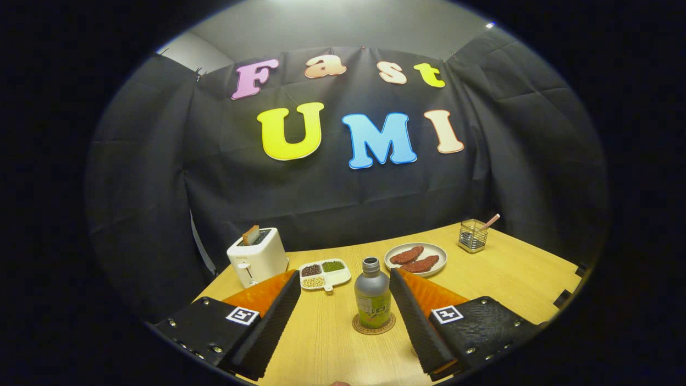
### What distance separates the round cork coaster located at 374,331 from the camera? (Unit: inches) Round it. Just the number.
9

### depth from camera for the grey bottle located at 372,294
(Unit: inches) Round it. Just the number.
8

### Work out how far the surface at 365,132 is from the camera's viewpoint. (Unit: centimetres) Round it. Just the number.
77

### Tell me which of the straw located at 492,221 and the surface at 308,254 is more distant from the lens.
surface at 308,254

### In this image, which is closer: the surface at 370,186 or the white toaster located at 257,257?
white toaster located at 257,257

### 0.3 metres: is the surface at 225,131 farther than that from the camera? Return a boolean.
true

